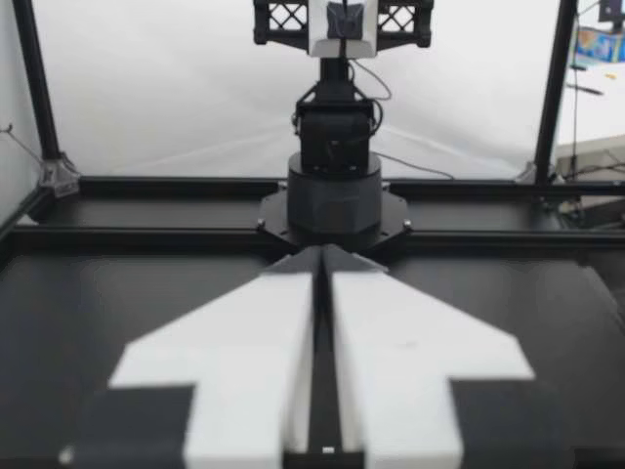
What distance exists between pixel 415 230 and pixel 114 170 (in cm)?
53.5

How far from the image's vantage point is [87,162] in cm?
101.5

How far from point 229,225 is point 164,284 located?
15.4 cm

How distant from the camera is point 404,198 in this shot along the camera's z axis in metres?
0.919

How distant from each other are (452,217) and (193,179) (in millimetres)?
385

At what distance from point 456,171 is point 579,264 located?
1.145 feet

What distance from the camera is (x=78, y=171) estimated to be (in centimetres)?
100.7

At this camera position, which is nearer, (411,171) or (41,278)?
(41,278)

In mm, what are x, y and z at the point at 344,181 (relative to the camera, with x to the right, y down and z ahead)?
(15, -59, 735)

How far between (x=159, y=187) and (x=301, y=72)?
0.318m

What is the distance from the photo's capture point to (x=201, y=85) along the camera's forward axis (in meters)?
1.017

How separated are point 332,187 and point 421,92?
0.361 m

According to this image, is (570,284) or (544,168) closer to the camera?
(570,284)

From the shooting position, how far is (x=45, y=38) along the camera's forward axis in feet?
2.981

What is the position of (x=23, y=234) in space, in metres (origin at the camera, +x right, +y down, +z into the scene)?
(-0.383, 0.004, 0.775)

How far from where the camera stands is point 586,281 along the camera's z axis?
71.4 centimetres

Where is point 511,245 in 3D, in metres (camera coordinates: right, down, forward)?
(0.225, 0.018, 0.783)

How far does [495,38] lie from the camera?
947 millimetres

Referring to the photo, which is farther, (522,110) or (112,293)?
(522,110)

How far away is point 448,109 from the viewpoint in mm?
1018

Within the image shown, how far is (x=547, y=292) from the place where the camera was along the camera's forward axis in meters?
0.696
